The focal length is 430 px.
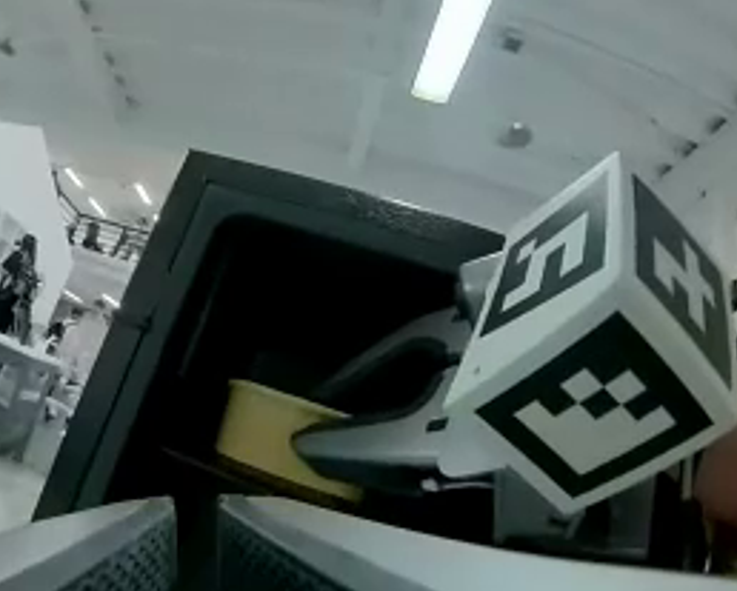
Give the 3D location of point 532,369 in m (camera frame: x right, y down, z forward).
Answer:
(0.048, 0.021, 0.131)

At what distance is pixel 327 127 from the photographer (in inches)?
106.66

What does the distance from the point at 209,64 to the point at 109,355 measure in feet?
8.747

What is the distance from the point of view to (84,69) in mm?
2252

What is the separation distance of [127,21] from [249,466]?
2.769m

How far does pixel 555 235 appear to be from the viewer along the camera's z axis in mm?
155

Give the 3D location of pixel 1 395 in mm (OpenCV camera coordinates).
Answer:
(-2594, 781, 2310)

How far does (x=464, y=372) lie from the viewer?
15.1cm

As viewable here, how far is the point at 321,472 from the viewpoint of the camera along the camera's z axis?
0.719ft

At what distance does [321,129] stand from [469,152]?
3.114 ft

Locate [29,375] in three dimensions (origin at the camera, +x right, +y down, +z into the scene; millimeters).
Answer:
(-2440, 633, 2474)

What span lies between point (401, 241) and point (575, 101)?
97.72 inches

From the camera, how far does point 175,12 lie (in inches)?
76.62

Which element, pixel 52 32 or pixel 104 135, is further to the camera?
pixel 104 135

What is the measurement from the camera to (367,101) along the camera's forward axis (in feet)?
7.730

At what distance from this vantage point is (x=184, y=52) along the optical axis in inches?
87.09

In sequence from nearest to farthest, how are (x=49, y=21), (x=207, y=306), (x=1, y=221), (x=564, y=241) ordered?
1. (x=564, y=241)
2. (x=207, y=306)
3. (x=49, y=21)
4. (x=1, y=221)

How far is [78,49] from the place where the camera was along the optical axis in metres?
2.096

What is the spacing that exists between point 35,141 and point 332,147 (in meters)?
3.055

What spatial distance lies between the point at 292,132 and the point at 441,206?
1114mm

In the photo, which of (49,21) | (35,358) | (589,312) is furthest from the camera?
(35,358)

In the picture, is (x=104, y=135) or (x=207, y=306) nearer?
(x=207, y=306)
